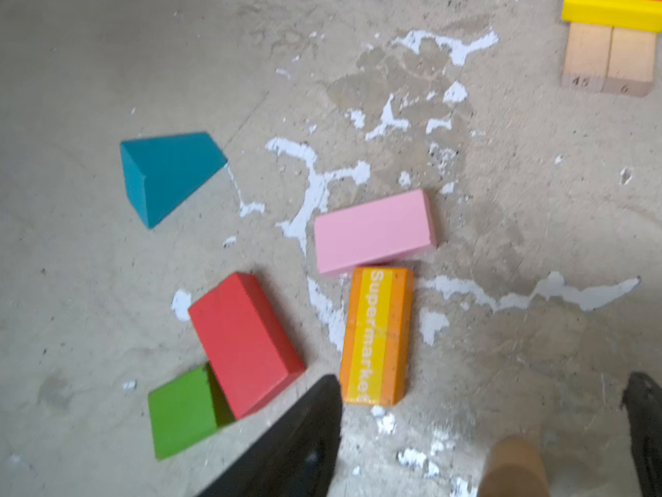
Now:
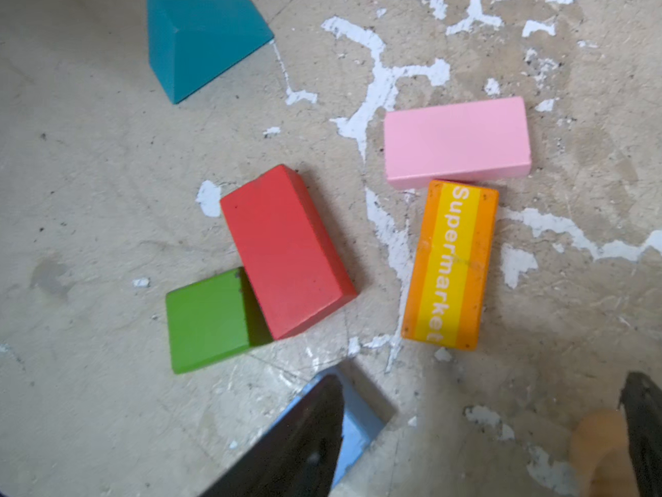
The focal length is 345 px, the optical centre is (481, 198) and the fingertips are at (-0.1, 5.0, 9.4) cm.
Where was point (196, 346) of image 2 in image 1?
[174, 434]
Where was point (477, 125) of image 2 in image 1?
[388, 216]
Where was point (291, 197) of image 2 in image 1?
[244, 297]
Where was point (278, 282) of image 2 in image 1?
[237, 370]
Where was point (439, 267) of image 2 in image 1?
[363, 339]
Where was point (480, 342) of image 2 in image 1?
[405, 395]
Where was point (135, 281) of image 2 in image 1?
[124, 384]
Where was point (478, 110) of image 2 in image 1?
[388, 205]
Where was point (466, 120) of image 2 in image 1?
[380, 213]
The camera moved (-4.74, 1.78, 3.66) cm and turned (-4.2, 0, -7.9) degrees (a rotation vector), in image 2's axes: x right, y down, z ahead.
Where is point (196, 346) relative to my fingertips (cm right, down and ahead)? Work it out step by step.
Match in image 1: (174, 434)
Lens distortion: small
Corrected for the turn = (174, 434) rotated by (4.2, 0, 7.9) degrees = (160, 357)
Disparity in x = 160 - 196 = -36 px
Pixels from centre = 160 - 481 = -321 px
Depth = (focal length · move right - pixels from centre · move ahead) / disparity = (345 · (-4.74) - (-321) · 3.66) / (-36) = (-1635.3 - (-1174.86)) / (-36) = -460.44 / (-36) = 12.8 cm
Right of the camera ≈ -10.7 cm
Down from the camera ≈ 5.2 cm
From the fingertips = (right, down, depth) - fingertips = (-10.7, 5.2, 12.8) - (-0.1, 5.0, 9.4) = (-10.6, 0.2, 3.4) cm
Between the fingers? no
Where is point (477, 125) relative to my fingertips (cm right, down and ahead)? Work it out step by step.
Match in image 1: (388, 216)
Lens distortion: small
Corrected for the turn = (388, 216) rotated by (4.2, 0, 7.9) degrees = (388, 178)
Disparity in x = 388 - 477 = -89 px
Pixels from centre = 388 - 481 = -93 px
Depth = (focal length · move right - pixels from centre · move ahead) / disparity = (345 · (-4.74) - (-93) · 3.66) / (-89) = (-1635.3 - (-340.38)) / (-89) = -1294.92 / (-89) = 14.5 cm
Right of the camera ≈ -0.2 cm
Down from the camera ≈ -2.9 cm
From the fingertips = (right, down, depth) - fingertips = (-0.2, -2.9, 14.5) - (-0.1, 5.0, 9.4) = (-0.1, -7.9, 5.1) cm
Between the fingers? no
